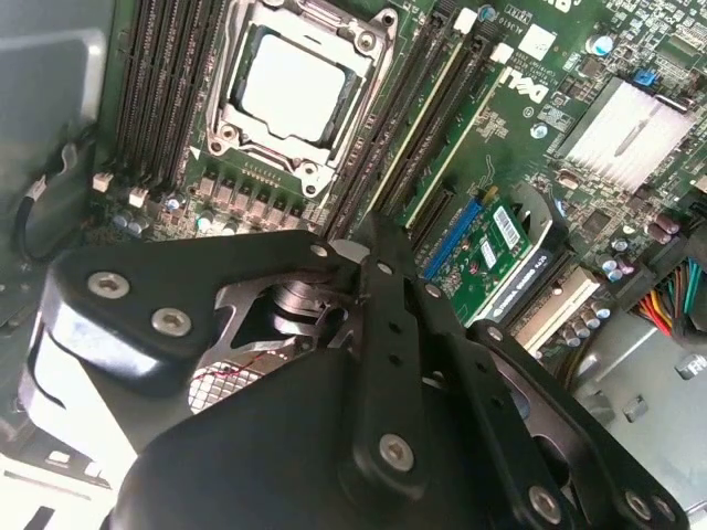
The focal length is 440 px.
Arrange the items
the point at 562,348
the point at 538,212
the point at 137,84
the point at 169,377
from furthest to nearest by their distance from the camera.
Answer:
1. the point at 562,348
2. the point at 137,84
3. the point at 538,212
4. the point at 169,377

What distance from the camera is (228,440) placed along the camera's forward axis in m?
0.064

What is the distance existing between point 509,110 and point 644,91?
6.1 cm

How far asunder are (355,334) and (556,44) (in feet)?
0.604

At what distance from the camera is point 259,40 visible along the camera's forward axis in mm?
204

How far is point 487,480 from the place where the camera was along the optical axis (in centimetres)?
7.2

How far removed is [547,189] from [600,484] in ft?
0.606

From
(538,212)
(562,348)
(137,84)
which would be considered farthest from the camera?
(562,348)

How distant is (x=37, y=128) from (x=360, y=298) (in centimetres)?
18.5

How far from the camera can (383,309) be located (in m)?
0.101

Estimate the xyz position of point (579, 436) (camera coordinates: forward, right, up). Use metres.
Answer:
(0.097, 0.051, -0.039)

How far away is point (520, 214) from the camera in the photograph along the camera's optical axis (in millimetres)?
202

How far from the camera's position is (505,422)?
8.2 centimetres

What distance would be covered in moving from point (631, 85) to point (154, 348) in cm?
23.2

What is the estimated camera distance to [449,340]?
0.105m

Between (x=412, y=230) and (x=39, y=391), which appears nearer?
(x=39, y=391)

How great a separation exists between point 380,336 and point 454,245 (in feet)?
0.555

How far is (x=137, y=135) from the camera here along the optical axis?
23.4 cm

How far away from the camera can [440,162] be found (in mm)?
229

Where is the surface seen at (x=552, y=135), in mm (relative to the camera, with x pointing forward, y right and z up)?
(224, 104, 65)

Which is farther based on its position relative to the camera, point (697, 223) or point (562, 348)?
point (562, 348)

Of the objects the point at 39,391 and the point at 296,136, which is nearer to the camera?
the point at 39,391

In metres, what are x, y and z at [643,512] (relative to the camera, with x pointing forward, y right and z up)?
(0.081, 0.054, -0.047)
